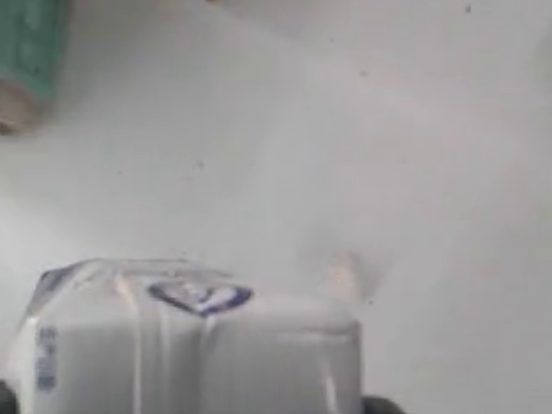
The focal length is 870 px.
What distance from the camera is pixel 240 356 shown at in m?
0.10

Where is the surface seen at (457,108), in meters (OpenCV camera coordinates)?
(0.071, -0.039, 0.354)

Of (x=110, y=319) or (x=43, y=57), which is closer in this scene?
(x=110, y=319)

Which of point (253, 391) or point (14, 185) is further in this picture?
point (14, 185)

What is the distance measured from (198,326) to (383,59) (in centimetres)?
27.3

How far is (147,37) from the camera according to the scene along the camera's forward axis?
365 millimetres

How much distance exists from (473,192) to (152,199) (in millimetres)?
129

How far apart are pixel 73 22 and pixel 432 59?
15.0 cm

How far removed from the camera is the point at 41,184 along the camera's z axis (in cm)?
36.5

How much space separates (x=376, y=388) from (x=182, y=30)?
16.7 cm

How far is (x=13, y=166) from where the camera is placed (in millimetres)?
367

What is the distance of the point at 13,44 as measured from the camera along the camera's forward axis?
0.30 metres

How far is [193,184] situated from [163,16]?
7.1 cm

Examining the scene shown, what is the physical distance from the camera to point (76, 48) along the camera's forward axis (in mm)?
367

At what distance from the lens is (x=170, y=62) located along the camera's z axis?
36.4 cm

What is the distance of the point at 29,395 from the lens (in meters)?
0.10

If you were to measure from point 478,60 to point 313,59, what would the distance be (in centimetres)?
6.4

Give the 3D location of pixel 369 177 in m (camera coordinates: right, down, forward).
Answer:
(0.037, -0.012, 0.356)

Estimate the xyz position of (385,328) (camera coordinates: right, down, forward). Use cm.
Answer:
(4.3, 4.9, 35.2)

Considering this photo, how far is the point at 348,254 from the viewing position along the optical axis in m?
0.35

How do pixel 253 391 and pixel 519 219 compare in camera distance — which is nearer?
pixel 253 391
